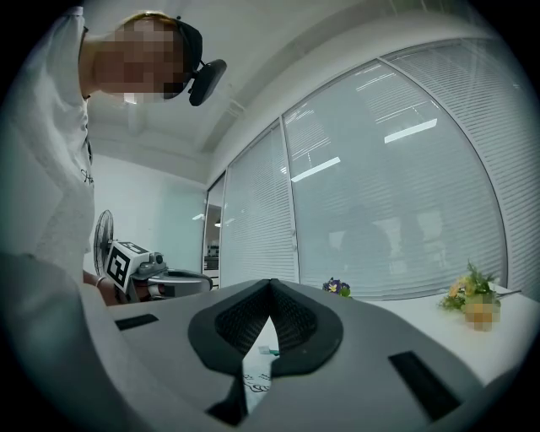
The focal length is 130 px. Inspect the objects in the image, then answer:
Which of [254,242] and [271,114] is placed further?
[271,114]

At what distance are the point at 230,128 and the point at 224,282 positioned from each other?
262.4 cm

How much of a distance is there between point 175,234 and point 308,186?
2147 millimetres

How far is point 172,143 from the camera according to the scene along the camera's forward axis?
6.812 feet

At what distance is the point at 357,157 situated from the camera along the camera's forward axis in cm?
57.2

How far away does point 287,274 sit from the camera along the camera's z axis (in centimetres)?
76.0

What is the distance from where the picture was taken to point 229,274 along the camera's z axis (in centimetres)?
124.7

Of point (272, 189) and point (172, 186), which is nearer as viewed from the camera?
point (272, 189)

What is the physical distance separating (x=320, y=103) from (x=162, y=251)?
105.75 inches

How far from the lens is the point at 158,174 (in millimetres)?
1797

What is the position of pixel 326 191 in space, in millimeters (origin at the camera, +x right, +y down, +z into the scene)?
(313, -142, 685)

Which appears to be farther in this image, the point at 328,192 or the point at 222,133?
the point at 222,133

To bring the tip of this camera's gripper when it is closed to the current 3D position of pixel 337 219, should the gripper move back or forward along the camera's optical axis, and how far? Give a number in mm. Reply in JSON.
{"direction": "forward", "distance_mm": 506}

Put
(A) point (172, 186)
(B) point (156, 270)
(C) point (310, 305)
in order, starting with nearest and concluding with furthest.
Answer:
(C) point (310, 305) → (B) point (156, 270) → (A) point (172, 186)

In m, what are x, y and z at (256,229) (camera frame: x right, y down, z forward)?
(-0.125, 0.116, 1.063)

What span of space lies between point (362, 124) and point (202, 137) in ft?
9.03

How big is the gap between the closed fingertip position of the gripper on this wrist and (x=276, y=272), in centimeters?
79.2

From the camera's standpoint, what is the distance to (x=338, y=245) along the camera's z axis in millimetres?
588

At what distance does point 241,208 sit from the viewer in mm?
1291

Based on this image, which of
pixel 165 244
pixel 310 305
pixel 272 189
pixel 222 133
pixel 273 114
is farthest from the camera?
pixel 222 133

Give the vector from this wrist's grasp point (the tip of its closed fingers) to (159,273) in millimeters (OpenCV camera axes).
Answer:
(-191, 49, 65)

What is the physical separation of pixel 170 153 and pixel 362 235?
124.28 inches

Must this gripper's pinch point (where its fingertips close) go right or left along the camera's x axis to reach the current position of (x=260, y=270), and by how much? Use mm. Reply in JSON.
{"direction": "left", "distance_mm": 75}

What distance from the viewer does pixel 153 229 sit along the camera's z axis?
5.235 ft

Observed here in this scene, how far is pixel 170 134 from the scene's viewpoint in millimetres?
2010

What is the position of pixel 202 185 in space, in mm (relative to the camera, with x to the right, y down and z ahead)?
(-1390, -625, 2358)

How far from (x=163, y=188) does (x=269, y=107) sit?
2.13 meters
